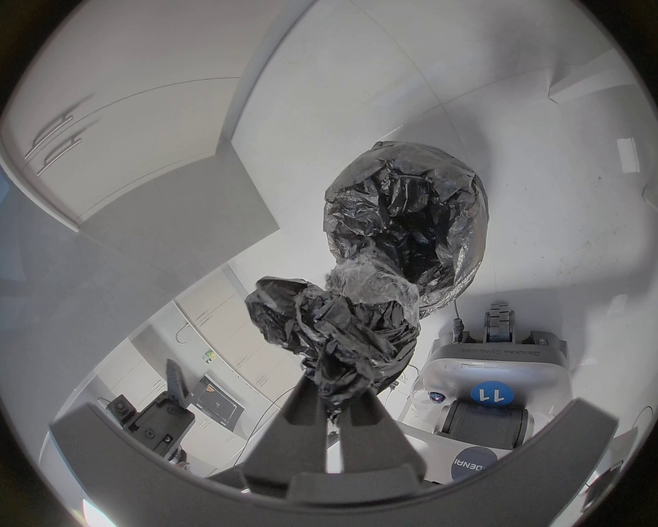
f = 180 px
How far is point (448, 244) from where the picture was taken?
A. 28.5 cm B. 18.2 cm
B
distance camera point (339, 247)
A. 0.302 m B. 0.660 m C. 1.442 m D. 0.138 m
A
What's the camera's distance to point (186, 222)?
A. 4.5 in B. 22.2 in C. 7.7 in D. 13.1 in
B
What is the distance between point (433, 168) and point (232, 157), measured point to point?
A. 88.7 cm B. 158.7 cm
A
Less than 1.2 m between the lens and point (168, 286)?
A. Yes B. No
A
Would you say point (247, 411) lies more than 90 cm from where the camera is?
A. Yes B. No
A
